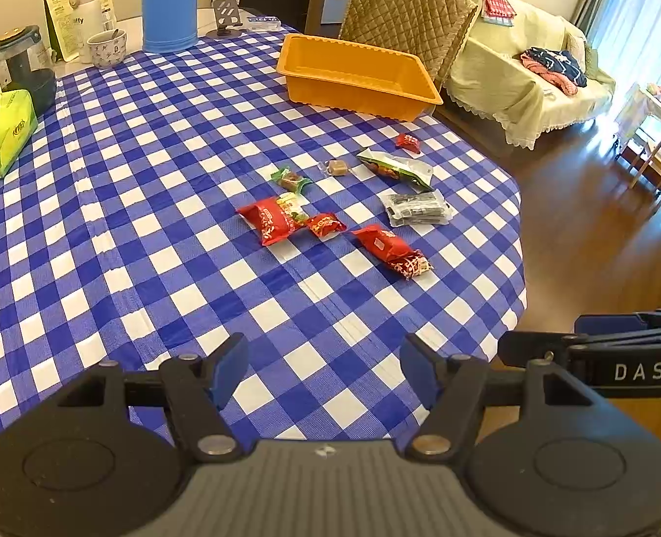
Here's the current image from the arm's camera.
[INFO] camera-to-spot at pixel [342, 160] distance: 0.493 metres.
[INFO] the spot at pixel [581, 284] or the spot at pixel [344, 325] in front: The spot at pixel [344, 325].
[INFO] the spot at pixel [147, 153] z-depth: 0.438 metres.
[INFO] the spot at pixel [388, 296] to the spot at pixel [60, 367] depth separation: 0.111 metres.
